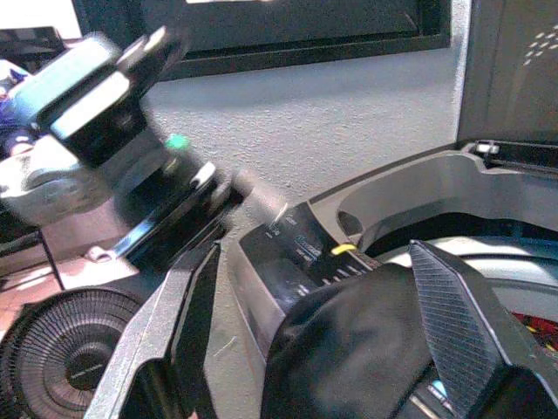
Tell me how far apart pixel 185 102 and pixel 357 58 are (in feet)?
0.97

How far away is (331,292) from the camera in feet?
0.78

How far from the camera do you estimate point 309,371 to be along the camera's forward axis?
21.4 centimetres

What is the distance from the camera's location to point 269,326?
0.919ft

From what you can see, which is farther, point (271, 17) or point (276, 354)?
point (271, 17)

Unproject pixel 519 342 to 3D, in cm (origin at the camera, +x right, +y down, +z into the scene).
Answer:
(4.7, 2.7, 6.8)

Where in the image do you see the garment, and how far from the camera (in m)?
(357,348), 0.203 m

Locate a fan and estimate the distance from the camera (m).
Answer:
(60, 348), 0.655 m

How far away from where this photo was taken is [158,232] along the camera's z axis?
0.644 ft

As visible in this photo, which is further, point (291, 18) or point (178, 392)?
point (291, 18)

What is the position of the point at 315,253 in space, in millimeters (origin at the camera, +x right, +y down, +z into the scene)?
(32, 43, 316)

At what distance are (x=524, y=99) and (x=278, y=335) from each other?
403 mm

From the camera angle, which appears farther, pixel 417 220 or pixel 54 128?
pixel 417 220

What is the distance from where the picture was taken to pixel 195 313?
0.08 meters

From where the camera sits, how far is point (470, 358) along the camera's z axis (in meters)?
0.08

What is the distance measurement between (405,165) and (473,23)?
20.1cm

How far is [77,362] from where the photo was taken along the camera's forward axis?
0.66 metres

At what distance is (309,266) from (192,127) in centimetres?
29.1

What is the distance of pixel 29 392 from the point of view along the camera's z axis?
2.092 feet
